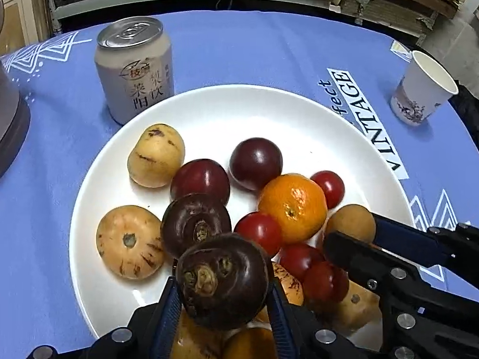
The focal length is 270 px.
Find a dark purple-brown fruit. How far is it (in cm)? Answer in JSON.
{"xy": [223, 281], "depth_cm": 9.9}
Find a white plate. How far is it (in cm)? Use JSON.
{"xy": [311, 109], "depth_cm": 22.0}
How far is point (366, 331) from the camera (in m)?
0.165
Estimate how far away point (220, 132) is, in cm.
22.5
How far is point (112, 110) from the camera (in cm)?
22.1
